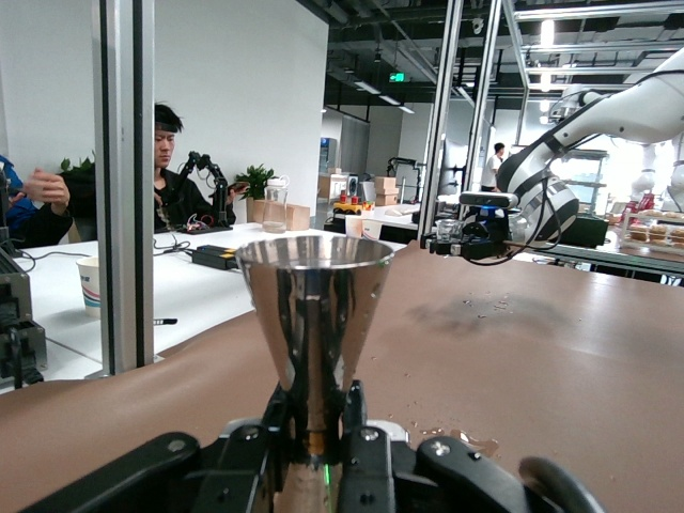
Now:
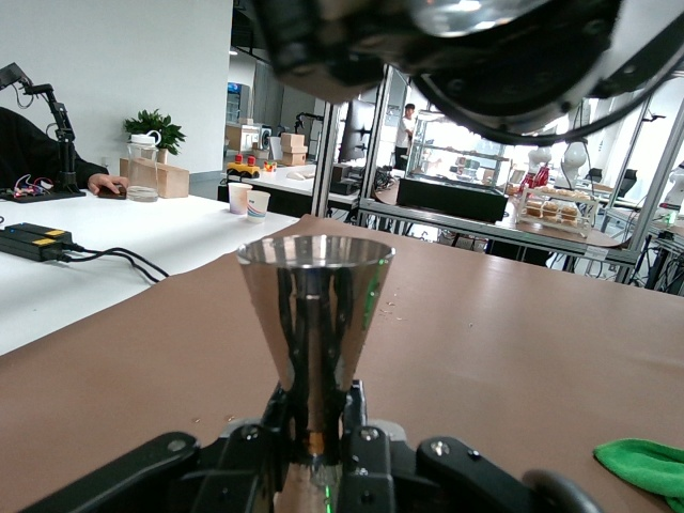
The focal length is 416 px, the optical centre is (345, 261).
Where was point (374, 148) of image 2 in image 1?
[469, 184]
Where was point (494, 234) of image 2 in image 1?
[597, 259]
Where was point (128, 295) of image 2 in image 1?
hidden
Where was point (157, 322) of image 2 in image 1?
hidden
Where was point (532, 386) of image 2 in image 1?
[647, 360]
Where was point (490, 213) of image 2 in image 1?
[590, 238]
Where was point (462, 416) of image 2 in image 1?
[582, 372]
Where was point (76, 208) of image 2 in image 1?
[231, 238]
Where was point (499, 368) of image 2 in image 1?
[613, 347]
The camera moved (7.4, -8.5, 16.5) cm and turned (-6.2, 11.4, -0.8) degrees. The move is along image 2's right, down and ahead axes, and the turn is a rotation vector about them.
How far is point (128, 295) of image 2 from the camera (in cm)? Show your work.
Match in image 1: hidden, so can't triangulate
Depth ≈ 65.7 cm
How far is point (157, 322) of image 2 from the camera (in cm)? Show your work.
Match in image 1: hidden, so can't triangulate
Depth ≈ 57.2 cm
